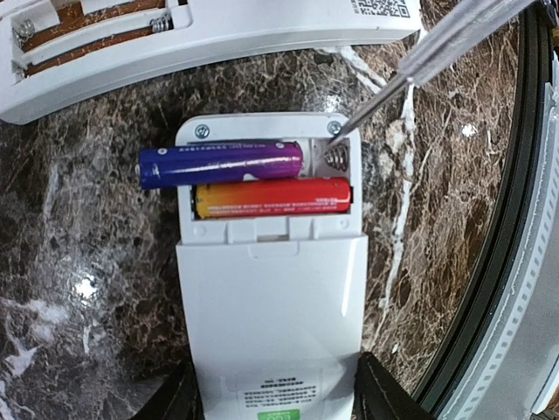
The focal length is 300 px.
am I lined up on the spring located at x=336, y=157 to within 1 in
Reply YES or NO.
NO

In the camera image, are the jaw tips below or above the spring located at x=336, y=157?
below

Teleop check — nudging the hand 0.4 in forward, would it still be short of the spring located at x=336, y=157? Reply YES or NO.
YES

